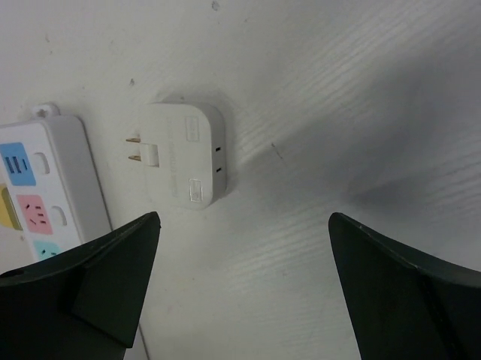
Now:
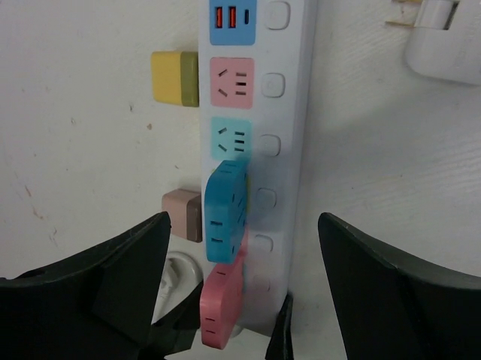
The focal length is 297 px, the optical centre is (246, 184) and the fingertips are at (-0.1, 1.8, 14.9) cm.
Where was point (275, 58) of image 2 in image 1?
[52, 195]
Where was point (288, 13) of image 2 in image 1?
[46, 162]
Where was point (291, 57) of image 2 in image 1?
[61, 194]
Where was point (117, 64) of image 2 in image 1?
out of view
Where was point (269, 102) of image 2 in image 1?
[61, 229]
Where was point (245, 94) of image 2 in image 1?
[45, 222]
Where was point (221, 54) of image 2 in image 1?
[20, 192]
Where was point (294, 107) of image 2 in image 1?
[77, 232]
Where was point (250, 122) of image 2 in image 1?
[57, 245]
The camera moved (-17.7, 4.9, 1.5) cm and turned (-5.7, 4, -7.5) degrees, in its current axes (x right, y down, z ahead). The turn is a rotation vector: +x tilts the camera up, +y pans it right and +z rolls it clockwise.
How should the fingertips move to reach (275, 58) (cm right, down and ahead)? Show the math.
In image 1: (52, 195)
Lens distortion: small
Corrected for the turn = (52, 195) rotated by (5.7, -4, 7.5) degrees = (22, 137)
Parallax in x = 22 - 275 = -253 px
Pixels from centre = 22 - 246 = -224 px
Depth = (focal length * move right - pixels from centre * move ahead) / parallax = (297 * (-17.7) - (-224) * 1.5) / (-253) = (-5256.9 - (-336)) / (-253) = -4920.9 / (-253) = 19.5 cm
Right of the camera = (x - centre x) * depth / focal length = (275 - 246) * 19.5 / 297 = 1.9 cm
Down from the camera = (y - centre y) * depth / focal length = (58 - 184) * 19.5 / 297 = -8.3 cm
From the fingertips = (right, down, depth) - fingertips = (1.9, -8.3, 19.5) - (-0.1, 1.8, 14.9) = (2.0, -10.1, 4.6) cm
Would closing now pinch that exact spot? no
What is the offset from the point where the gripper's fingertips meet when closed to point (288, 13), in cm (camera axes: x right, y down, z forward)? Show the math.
In image 1: (46, 162)
Lens distortion: small
Corrected for the turn = (46, 162) rotated by (5.7, -4, 7.5) degrees = (17, 101)
Parallax in x = 17 - 288 = -271 px
Pixels from centre = 17 - 246 = -229 px
Depth = (focal length * move right - pixels from centre * move ahead) / parallax = (297 * (-17.7) - (-229) * 1.5) / (-271) = (-5256.9 - (-343.5)) / (-271) = -4913.4 / (-271) = 18.1 cm
Right of the camera = (x - centre x) * depth / focal length = (288 - 246) * 18.1 / 297 = 2.6 cm
Down from the camera = (y - centre y) * depth / focal length = (13 - 184) * 18.1 / 297 = -10.4 cm
From the fingertips = (right, down, depth) - fingertips = (2.6, -10.4, 18.1) - (-0.1, 1.8, 14.9) = (2.7, -12.2, 3.2) cm
Would closing now pinch that exact spot? no
